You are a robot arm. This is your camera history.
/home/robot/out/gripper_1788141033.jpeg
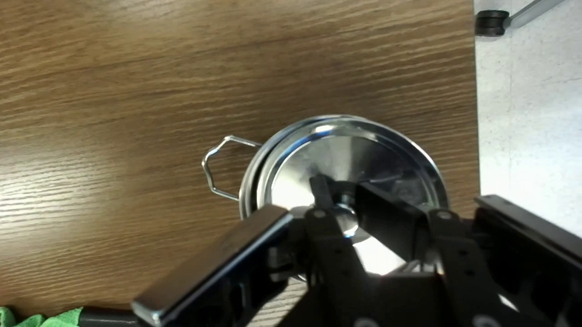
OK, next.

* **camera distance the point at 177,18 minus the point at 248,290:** 8.4 centimetres
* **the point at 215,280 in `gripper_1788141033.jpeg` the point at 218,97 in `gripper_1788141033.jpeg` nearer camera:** the point at 215,280 in `gripper_1788141033.jpeg`
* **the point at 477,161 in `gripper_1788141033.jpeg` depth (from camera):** 19.4 centimetres
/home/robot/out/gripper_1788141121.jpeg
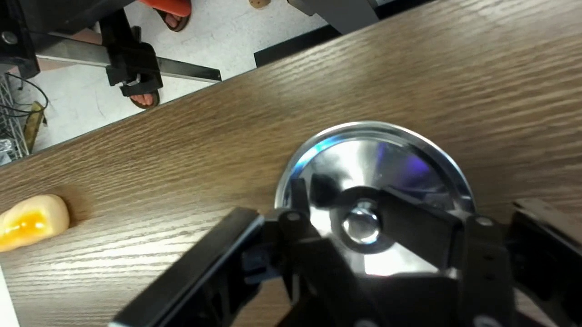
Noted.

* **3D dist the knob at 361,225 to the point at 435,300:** 4.4 centimetres
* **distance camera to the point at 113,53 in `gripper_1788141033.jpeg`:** 19.3 centimetres
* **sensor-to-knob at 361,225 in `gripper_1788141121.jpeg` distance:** 12.5 centimetres
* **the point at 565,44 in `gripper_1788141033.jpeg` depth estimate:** 79.6 centimetres
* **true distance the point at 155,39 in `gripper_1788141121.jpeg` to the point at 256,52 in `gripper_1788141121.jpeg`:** 40.6 centimetres
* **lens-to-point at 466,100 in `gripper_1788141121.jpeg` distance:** 15.0 centimetres
